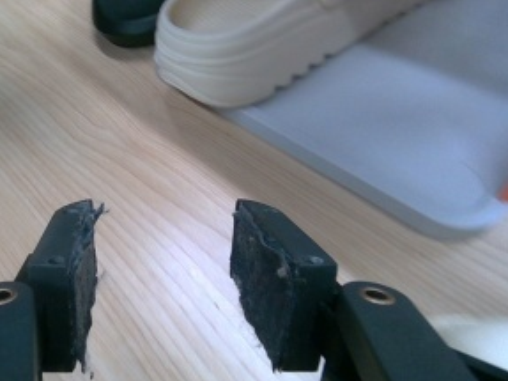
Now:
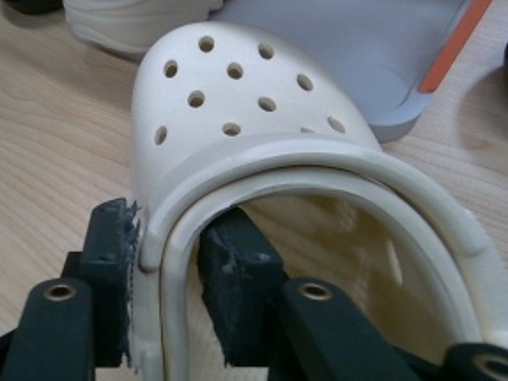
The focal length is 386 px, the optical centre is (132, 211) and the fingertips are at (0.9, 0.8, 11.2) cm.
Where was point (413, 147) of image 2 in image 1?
[480, 254]
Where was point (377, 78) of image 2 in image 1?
[453, 176]
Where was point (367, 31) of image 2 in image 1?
[451, 123]
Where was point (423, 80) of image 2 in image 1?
[502, 188]
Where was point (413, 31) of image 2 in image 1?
[505, 133]
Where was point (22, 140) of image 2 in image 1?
[93, 167]
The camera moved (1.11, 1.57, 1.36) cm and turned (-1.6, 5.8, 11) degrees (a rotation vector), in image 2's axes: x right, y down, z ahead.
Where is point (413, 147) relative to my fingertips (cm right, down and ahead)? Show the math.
In image 1: (480, 254)
Lens distortion: small
Without the rotation = (480, 254) rotated by (1.6, -5.8, -11) degrees = (416, 182)
Shift in y = 182 - 147 = 35 px
Pixels from centre = 182 - 211 = -29 px
Depth = (focal length × move down - pixels from centre × move ahead) / shift = (386 × 1.57 - (-29) × 1.36) / 35 = (606.02 - (-39.44)) / 35 = 645.46 / 35 = 18.4 cm
Right of the camera ≈ 13.6 cm
Down from the camera ≈ -3.1 cm
Offset = (right, down, depth) - fingertips = (13.6, -3.1, 18.4) - (0.9, 0.8, 11.2) = (12.7, -3.9, 7.2) cm
Between the fingers? no
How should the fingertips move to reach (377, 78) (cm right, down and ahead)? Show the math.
In image 1: (453, 176)
Lens distortion: small
Without the rotation = (453, 176) rotated by (1.6, -5.8, -11) degrees = (381, 115)
Shift in y = 115 - 78 = 37 px
Pixels from centre = 115 - 211 = -96 px
Depth = (focal length × move down - pixels from centre × move ahead) / shift = (386 × 1.57 - (-96) × 1.36) / 37 = (606.02 - (-130.56)) / 37 = 736.58 / 37 = 19.9 cm
Right of the camera ≈ 12.8 cm
Down from the camera ≈ -6.9 cm
Offset = (right, down, depth) - fingertips = (12.8, -6.9, 19.9) - (0.9, 0.8, 11.2) = (11.9, -7.7, 8.7) cm
Between the fingers? no
